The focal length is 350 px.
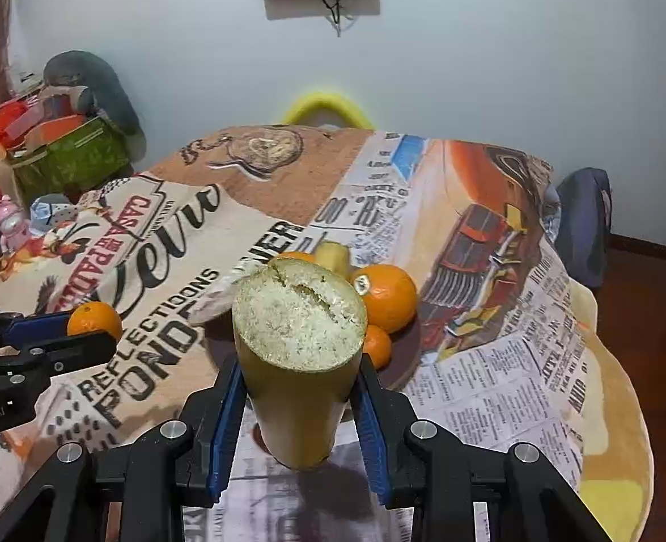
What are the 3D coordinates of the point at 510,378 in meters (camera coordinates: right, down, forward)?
(0.155, 0.090, 0.264)

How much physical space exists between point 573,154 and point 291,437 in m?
1.52

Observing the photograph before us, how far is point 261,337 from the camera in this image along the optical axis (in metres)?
0.09

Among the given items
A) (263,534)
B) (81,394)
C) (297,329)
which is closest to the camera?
(297,329)

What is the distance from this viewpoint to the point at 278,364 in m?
0.08

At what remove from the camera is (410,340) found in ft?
0.98

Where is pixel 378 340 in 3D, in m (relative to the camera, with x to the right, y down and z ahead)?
(0.037, 0.054, 0.270)

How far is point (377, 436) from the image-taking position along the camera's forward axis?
0.08 metres

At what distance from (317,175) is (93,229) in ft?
1.15

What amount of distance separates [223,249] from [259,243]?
4.6 cm

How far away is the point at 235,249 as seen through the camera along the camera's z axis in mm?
424

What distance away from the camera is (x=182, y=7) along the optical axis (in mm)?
1009

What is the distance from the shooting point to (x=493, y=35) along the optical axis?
92.7 cm

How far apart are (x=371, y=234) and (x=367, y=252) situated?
0.03 meters

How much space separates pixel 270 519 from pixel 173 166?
0.55 metres

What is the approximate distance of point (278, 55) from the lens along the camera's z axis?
1128mm

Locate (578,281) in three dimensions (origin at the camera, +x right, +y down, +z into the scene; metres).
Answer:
(0.922, 0.034, 1.070)

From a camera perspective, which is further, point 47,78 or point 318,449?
point 47,78

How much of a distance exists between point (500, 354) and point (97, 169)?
1641 millimetres

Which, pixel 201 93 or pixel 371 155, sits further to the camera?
pixel 201 93

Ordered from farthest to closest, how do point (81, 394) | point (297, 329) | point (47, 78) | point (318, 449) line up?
1. point (47, 78)
2. point (81, 394)
3. point (318, 449)
4. point (297, 329)

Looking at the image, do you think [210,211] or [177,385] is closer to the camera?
[177,385]

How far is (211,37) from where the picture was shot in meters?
1.09
